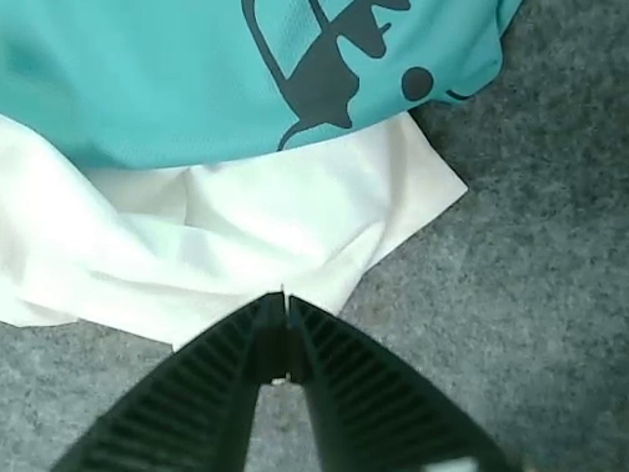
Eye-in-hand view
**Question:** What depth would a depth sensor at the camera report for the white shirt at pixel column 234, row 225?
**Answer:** Depth: 174 mm.

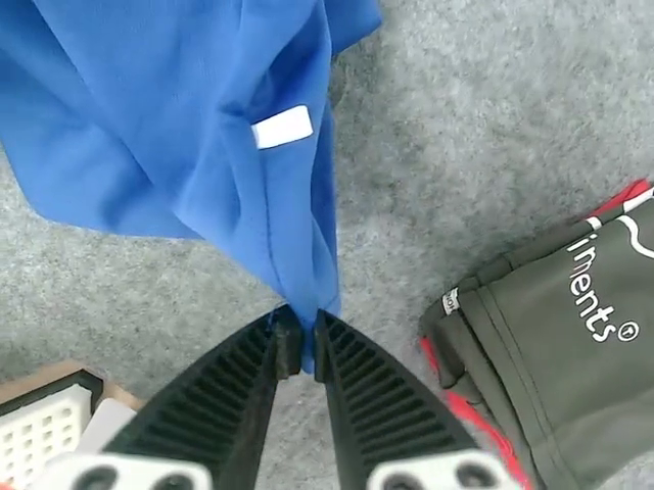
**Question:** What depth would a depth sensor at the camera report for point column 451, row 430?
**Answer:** Depth: 88 mm.

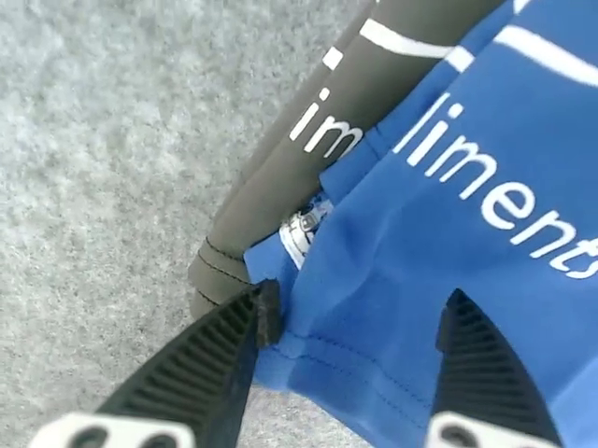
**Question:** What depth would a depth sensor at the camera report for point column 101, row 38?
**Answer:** Depth: 142 mm.

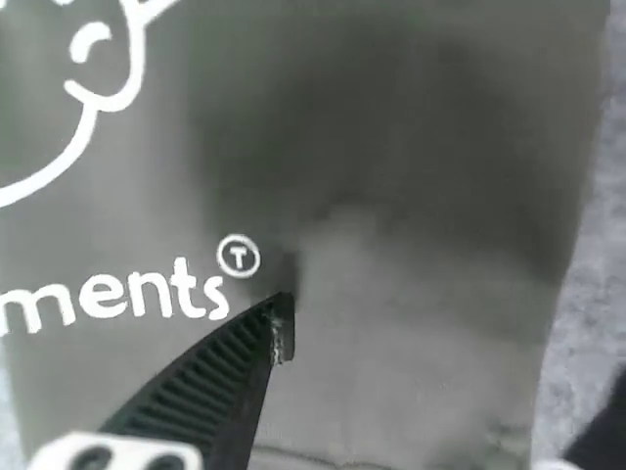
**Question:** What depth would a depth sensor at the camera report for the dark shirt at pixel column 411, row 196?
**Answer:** Depth: 130 mm.

